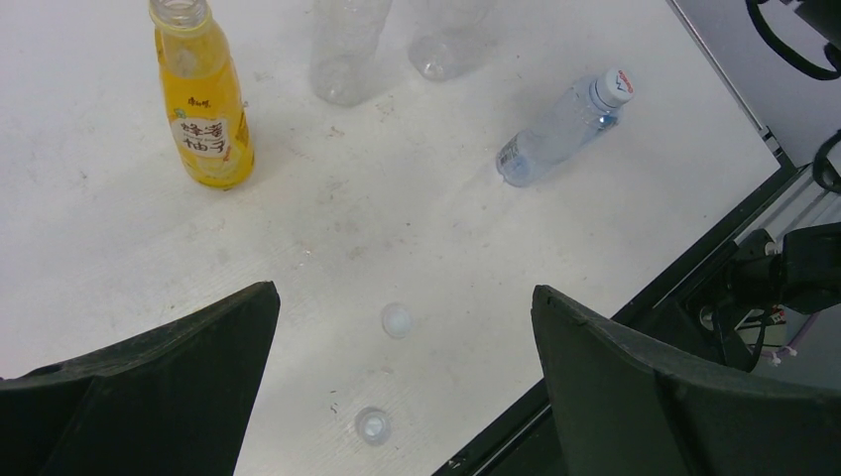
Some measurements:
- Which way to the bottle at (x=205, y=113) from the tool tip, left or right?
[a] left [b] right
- [a]
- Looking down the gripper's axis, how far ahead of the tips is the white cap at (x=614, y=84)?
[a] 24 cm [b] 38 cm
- [a]
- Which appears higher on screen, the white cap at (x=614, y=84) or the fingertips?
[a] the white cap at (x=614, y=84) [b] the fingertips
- [a]
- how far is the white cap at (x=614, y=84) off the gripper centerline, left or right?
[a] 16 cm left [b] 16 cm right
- [b]
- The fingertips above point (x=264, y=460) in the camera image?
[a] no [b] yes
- [b]
